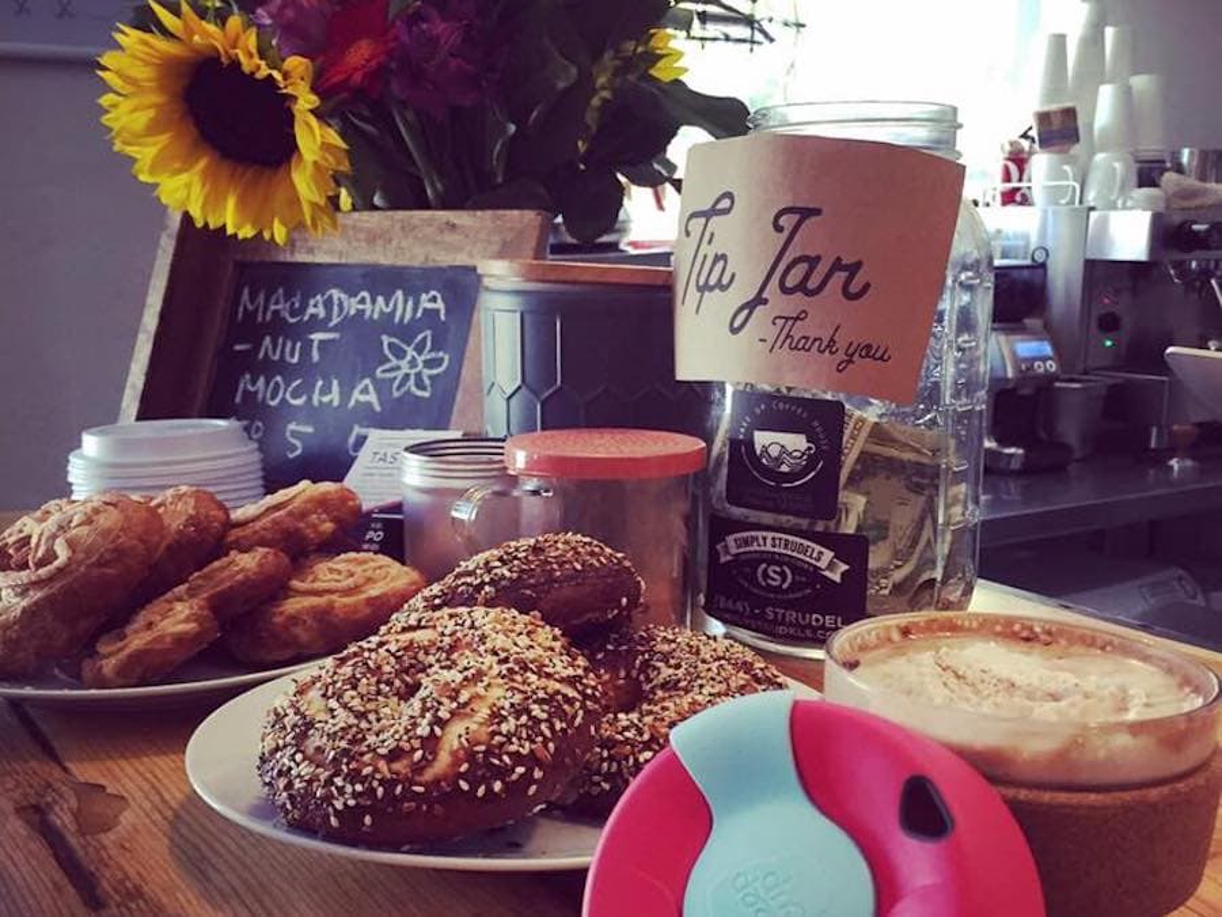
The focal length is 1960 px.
[request] The glass mason jar located at x=879, y=436 less wide than 0.2 m? (Y/N)
[reply] Y
[request] What does the small paper card located at x=811, y=264 measure across (m)?
[reply] 0.117 m
[request] The glass mason jar located at x=879, y=436 — how long is it (m)?
[reply] 0.241 m
